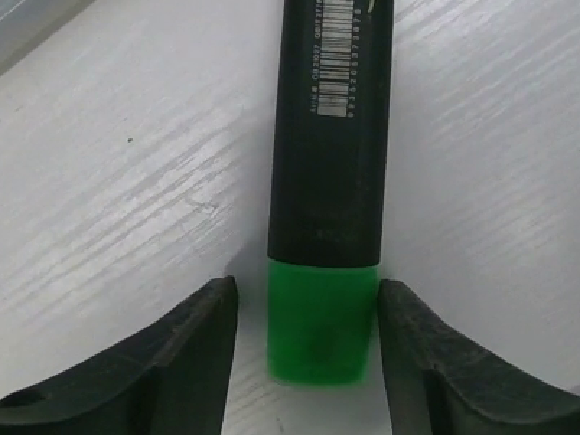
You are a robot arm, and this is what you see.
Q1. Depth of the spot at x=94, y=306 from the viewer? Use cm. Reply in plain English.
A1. The estimated depth of the spot at x=94, y=306 from the camera is 15.8 centimetres.

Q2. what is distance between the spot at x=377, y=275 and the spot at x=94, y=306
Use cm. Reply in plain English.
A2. The actual distance between the spot at x=377, y=275 and the spot at x=94, y=306 is close to 7.8 centimetres.

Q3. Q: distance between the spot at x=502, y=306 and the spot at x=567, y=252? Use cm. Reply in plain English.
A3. In the real scene, the spot at x=502, y=306 and the spot at x=567, y=252 are separated by 2.2 centimetres, point to point.

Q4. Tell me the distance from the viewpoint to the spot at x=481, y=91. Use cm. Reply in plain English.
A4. Relative to the camera, the spot at x=481, y=91 sits at a depth of 13.5 centimetres.

